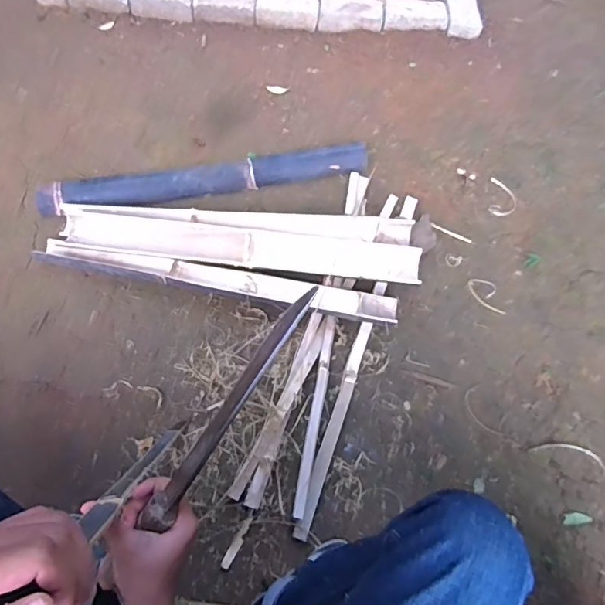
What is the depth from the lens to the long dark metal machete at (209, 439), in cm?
44.8
